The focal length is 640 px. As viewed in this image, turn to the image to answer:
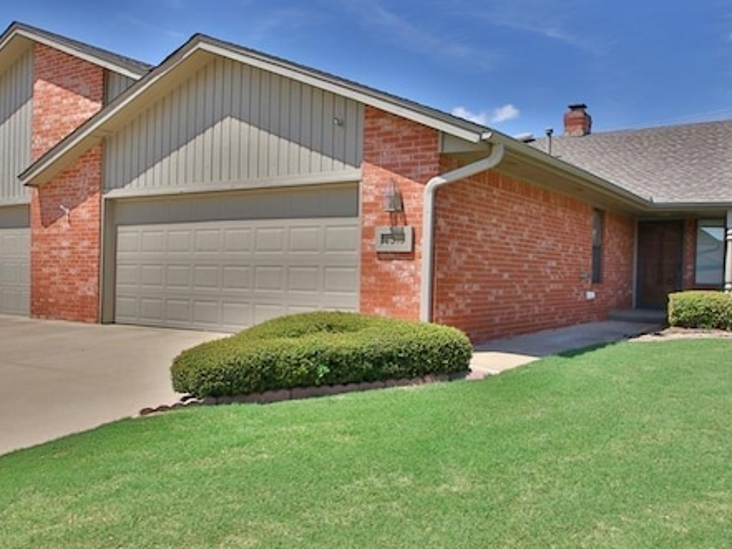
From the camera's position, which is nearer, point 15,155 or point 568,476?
point 568,476

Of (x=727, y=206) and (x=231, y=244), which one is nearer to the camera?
(x=231, y=244)

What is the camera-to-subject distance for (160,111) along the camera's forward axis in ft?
36.9

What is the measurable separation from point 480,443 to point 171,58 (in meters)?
8.53

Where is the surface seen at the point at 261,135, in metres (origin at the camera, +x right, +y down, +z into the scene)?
(-1.67, -2.22, 9.99)

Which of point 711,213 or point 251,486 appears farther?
point 711,213

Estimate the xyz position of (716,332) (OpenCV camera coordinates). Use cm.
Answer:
(648, 107, 1227)

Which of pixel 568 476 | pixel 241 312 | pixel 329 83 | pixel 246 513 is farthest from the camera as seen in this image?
pixel 241 312

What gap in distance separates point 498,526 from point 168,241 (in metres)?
9.56

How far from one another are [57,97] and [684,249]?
15681 mm

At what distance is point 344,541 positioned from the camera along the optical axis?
304cm

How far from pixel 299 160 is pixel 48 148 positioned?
7111 mm

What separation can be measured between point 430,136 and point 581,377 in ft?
11.6

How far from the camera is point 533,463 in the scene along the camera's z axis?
13.6ft

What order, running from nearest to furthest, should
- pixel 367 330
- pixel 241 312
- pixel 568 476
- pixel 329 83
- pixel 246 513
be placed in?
pixel 246 513 → pixel 568 476 → pixel 367 330 → pixel 329 83 → pixel 241 312

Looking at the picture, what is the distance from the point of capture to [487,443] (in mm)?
4540

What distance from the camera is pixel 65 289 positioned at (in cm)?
1271

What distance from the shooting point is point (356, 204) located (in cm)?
923

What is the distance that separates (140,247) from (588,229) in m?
9.29

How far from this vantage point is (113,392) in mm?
6632

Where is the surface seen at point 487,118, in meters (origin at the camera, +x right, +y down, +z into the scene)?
(4.33, -5.61, 22.96)

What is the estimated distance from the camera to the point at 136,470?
13.1 feet

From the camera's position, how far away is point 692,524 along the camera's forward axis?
3.31 metres
